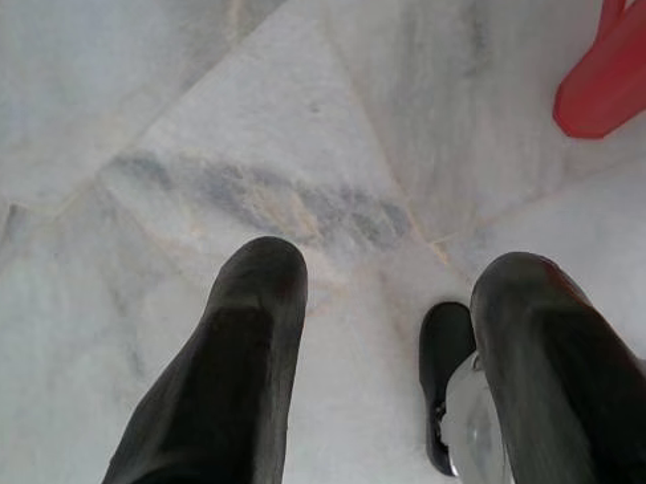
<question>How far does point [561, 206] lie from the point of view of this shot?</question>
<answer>63.3cm</answer>
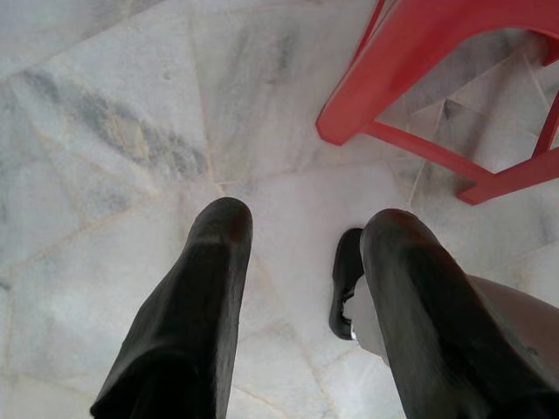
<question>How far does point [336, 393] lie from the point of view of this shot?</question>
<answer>64.8cm</answer>
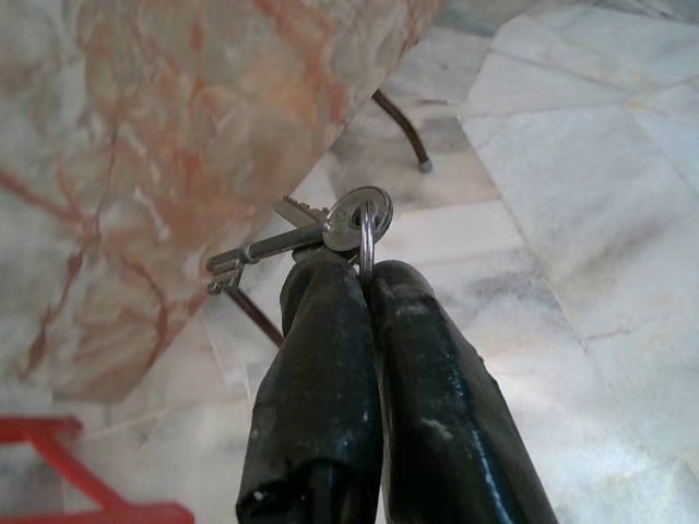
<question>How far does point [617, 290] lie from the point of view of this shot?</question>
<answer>78.5cm</answer>
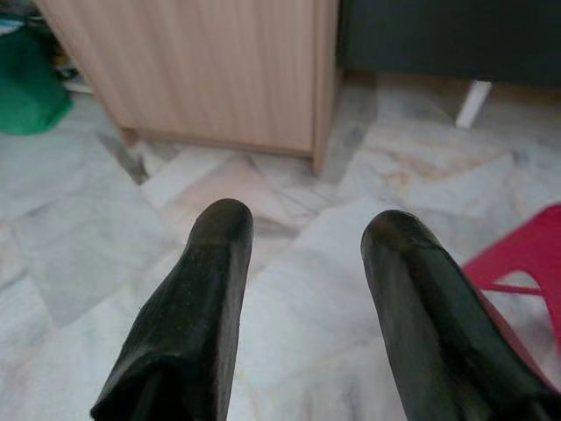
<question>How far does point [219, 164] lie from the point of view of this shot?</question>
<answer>102.6cm</answer>
